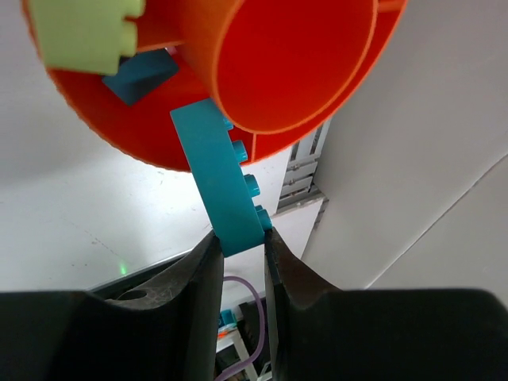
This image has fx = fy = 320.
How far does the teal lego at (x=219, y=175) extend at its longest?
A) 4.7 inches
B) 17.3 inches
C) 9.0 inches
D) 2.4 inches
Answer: D
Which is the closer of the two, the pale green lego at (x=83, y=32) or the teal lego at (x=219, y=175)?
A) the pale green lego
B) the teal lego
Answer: A
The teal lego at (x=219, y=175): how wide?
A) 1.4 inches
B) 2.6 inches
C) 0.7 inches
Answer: C
